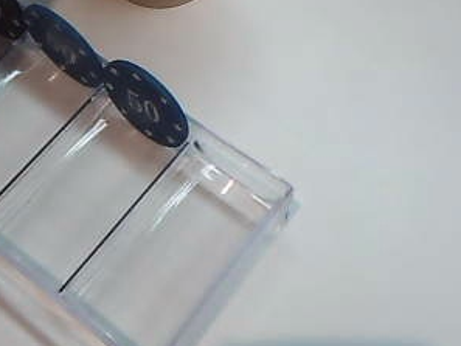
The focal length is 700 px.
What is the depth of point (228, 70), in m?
0.278
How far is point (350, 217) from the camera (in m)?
0.247
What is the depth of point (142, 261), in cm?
24.4
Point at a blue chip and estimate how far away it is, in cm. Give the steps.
Position in the image: (143, 100)
Endpoints: (107, 64), (184, 141)
Span in pixels = √((184 − 107)² + (141 − 64)²) = 109 px
True span ≈ 3.7 cm
Depth = focal length × true span ÷ span in pixels = 700 × 3.7 ÷ 109 = 23.8 cm
